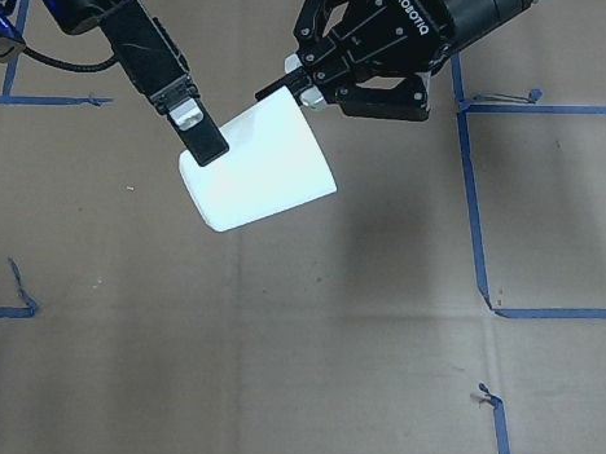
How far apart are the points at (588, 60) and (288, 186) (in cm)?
58.6
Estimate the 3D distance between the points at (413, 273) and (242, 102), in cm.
26.3
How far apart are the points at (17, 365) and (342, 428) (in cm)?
30.1
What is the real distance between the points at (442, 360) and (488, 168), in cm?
21.8
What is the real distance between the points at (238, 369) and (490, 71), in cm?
43.5
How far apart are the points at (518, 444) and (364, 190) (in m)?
0.286
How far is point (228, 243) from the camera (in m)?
0.888
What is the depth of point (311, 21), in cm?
59.8
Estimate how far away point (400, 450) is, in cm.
79.8
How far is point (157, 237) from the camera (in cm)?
88.9
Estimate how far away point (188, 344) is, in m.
0.834
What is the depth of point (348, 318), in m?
0.856
